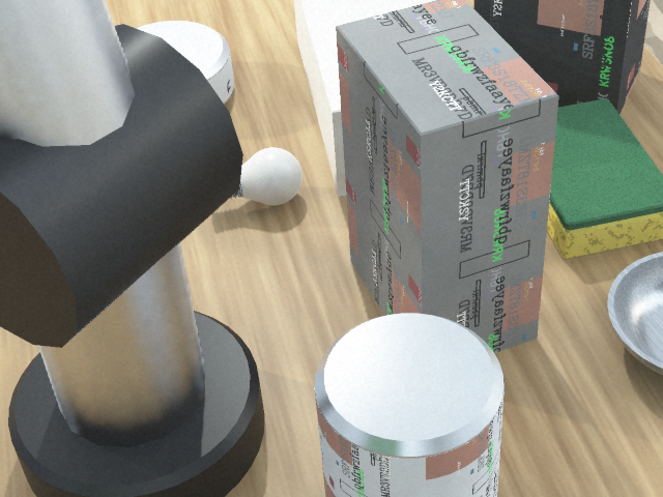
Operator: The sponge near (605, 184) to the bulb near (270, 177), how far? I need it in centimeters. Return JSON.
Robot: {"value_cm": 19.3}
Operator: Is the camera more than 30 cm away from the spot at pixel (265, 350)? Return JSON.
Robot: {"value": true}
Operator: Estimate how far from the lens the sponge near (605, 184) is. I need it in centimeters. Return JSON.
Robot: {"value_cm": 65.1}
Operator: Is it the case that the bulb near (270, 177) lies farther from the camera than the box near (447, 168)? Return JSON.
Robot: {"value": true}
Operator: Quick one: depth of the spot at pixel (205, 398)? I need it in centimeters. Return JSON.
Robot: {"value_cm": 54.2}
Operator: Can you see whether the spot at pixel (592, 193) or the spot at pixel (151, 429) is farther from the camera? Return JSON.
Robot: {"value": "spot at pixel (592, 193)"}
